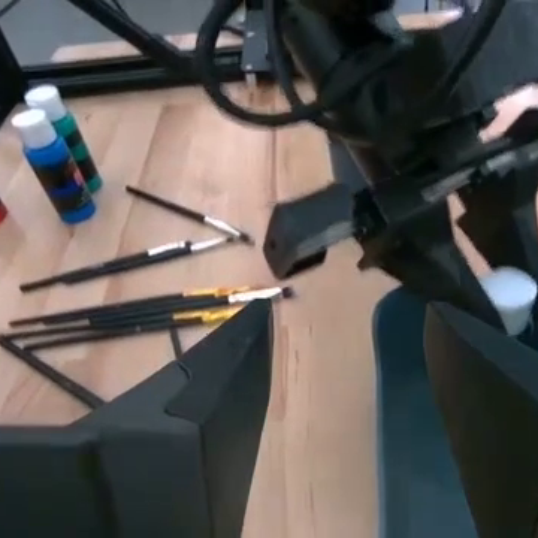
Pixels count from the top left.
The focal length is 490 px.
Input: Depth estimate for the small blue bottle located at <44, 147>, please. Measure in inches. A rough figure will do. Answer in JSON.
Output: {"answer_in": 16}
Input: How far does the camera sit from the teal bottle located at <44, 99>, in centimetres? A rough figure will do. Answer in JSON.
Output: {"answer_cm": 40}
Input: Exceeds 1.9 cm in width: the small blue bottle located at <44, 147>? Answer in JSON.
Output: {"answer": true}
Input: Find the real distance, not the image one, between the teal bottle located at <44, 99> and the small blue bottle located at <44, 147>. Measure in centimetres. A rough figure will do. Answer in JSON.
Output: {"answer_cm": 4}
